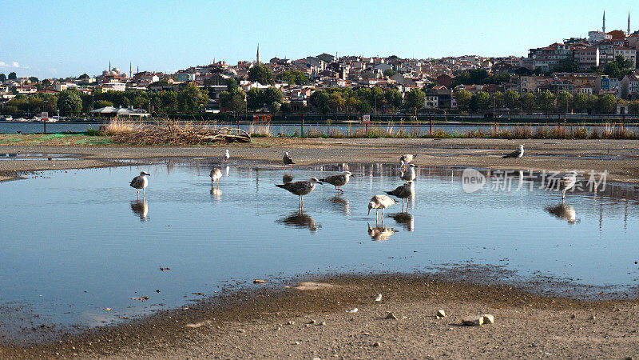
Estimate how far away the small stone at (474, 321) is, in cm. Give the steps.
Opposite edges: (461, 321), (483, 320)
True size ≈ 18.3 cm
Apparent size = √((483 − 461)² + (321 − 320)²) = 22 px
Focal length ≈ 660 px
Depth = focal length × true size / apparent size = 660 × 18.3 / 22 = 549.0 cm
